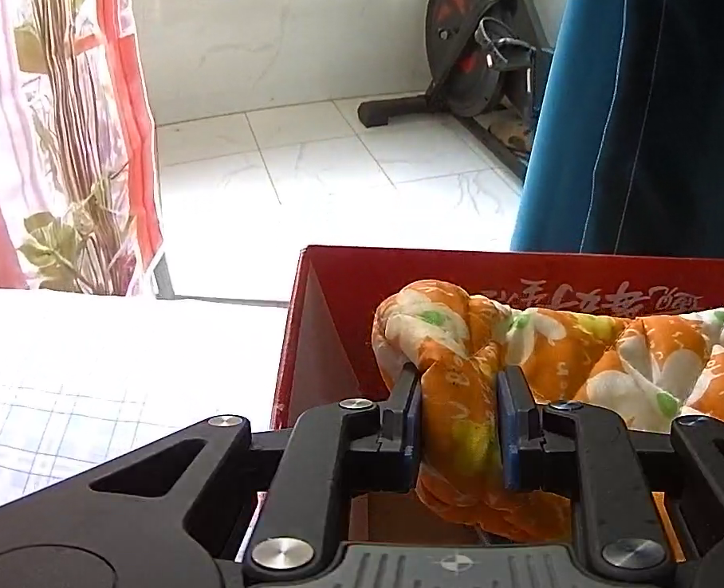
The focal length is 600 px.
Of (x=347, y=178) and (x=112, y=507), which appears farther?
(x=347, y=178)

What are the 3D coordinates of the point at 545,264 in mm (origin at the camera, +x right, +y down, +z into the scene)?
(94, -14, 298)

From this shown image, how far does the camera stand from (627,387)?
17.4 cm

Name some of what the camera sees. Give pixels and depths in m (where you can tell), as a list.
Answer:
- blue checked cloth [29,400]: 0.374 m
- open red strawberry-print cardboard box [320,328]: 0.298 m
- exercise bike [476,17]

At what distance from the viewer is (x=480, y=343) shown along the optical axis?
166 mm

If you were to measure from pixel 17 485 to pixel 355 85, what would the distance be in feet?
6.016

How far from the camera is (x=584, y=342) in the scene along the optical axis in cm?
18.5

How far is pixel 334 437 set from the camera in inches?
3.69

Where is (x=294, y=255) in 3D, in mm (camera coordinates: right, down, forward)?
(-151, -84, 1327)

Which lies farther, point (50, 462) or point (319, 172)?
point (319, 172)

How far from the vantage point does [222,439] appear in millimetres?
95

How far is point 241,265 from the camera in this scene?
1.307 m

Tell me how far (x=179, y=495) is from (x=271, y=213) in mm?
1405

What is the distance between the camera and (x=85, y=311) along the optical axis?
1.484ft

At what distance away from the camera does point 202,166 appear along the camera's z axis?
5.340ft

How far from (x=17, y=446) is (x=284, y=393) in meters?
0.241

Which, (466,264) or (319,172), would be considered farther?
(319,172)

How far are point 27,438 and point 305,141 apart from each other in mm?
1485
